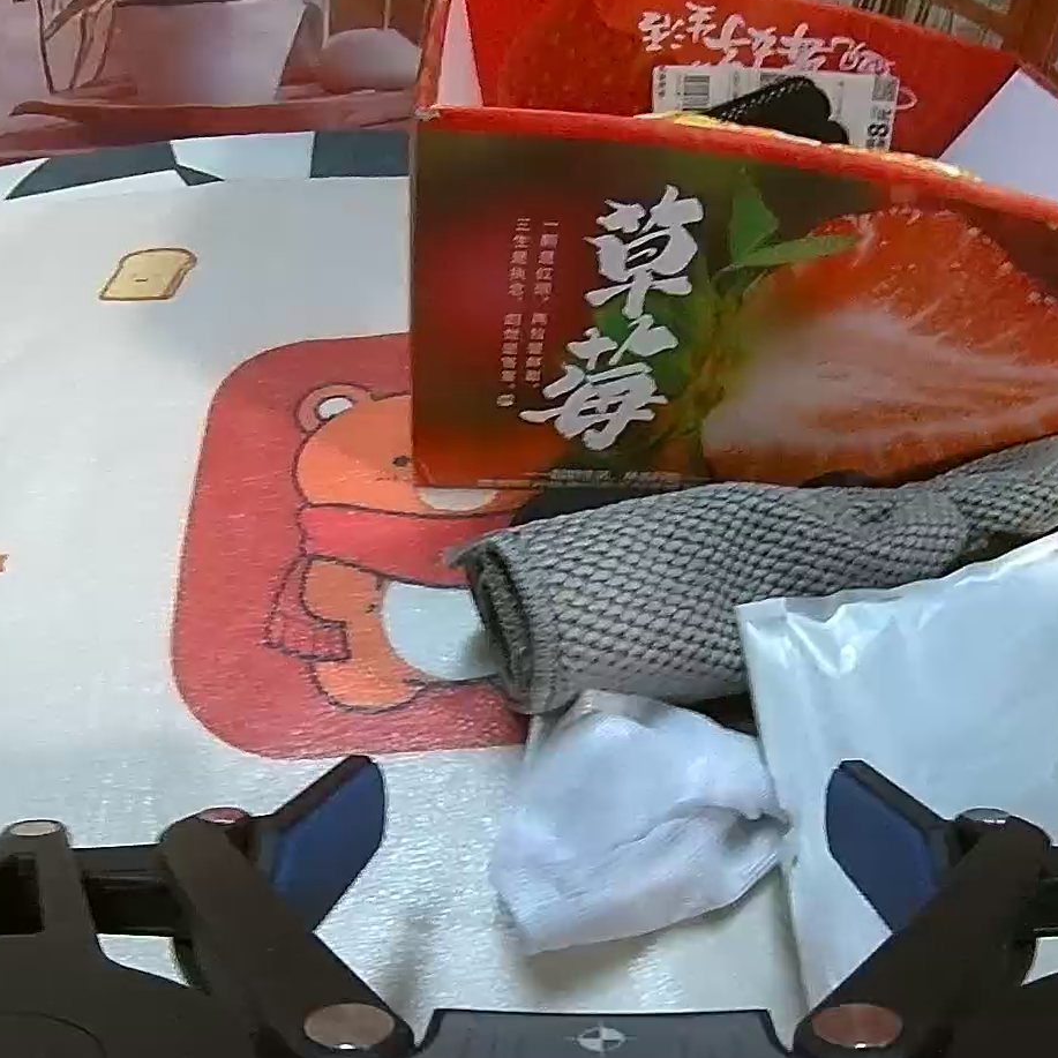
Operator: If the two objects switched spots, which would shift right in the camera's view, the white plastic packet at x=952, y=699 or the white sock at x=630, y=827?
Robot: the white sock
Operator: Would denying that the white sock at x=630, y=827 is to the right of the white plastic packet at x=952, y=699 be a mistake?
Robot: no
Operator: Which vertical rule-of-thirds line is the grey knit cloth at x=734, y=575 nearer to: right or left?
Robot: right
